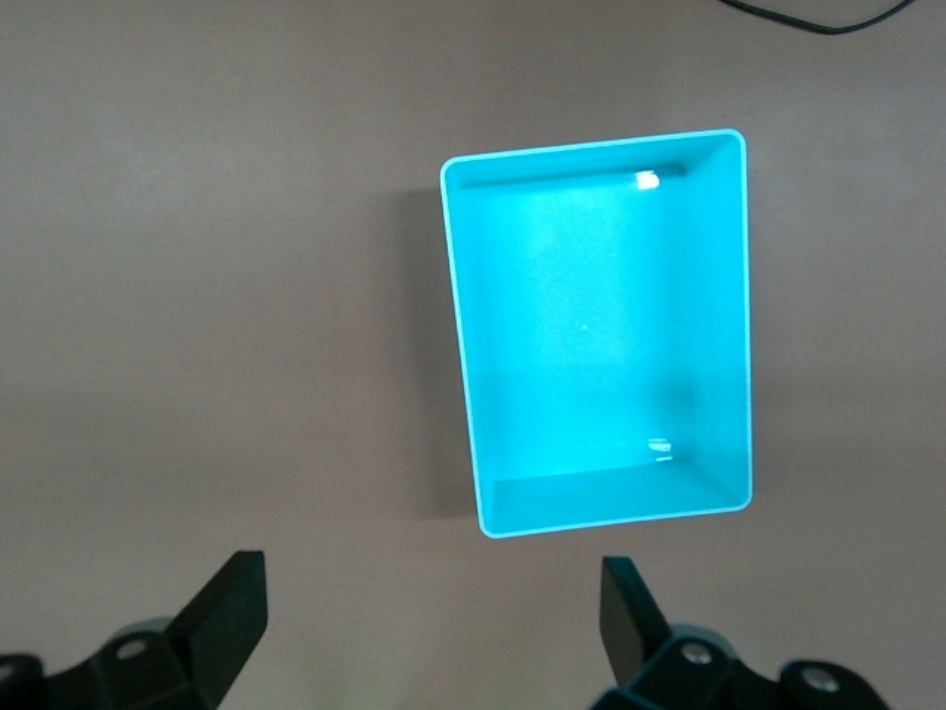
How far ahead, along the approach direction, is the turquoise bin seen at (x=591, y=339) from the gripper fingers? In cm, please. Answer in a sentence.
Looking down the gripper's axis, the fingertips are behind the turquoise bin seen at (x=591, y=339) by 41.2 centimeters.
